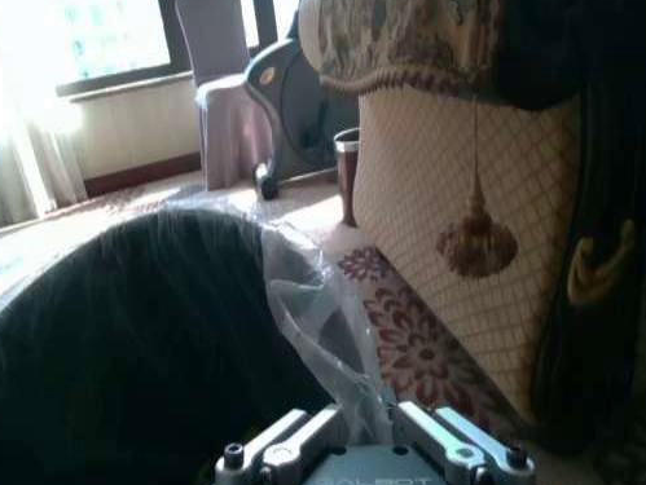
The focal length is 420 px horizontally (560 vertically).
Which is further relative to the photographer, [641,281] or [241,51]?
[241,51]

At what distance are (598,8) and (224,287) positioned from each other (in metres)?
0.54

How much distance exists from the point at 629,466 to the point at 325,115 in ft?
5.94

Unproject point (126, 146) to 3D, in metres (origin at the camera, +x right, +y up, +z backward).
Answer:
(-1.291, 0.469, -2.821)

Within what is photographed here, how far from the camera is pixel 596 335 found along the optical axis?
25.23 inches

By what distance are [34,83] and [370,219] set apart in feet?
7.66

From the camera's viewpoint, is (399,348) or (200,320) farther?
(399,348)

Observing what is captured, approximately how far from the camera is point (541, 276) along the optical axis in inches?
25.18

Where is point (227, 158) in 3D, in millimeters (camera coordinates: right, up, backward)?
(-546, 358, -2443)

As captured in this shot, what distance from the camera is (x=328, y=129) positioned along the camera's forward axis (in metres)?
2.24

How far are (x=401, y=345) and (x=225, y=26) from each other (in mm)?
2246

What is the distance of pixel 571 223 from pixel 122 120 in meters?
2.80

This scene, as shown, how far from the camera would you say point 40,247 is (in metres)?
2.11

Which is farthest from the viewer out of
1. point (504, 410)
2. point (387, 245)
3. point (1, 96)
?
point (1, 96)

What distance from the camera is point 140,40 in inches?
112.50

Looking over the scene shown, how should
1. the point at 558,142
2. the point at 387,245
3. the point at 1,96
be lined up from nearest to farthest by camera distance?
the point at 558,142 → the point at 387,245 → the point at 1,96

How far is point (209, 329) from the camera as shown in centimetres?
23.5

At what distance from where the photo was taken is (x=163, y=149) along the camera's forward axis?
286.5 cm

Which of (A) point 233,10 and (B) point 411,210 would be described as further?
(A) point 233,10

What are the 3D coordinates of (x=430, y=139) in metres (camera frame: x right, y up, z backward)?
(0.238, 0.171, -0.929)

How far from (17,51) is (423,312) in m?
2.62

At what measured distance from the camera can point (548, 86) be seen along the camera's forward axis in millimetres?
524

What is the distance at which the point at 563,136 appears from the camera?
58.4 centimetres
